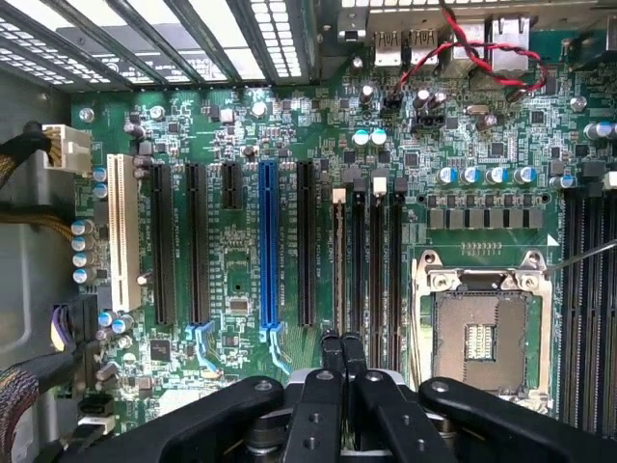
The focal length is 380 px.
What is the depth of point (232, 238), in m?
0.216
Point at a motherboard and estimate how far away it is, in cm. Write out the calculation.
Position in the image: (255, 221)
Edges: (76, 241), (575, 222)
Span in the image = √((575 − 76)² + (241 − 222)²) = 499 px
Actual span ≈ 27.3 cm
Distance = focal length × actual span / span in the image = 380 × 27.3 / 499 = 20.8 cm
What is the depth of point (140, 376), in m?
0.223
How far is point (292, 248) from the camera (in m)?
0.214
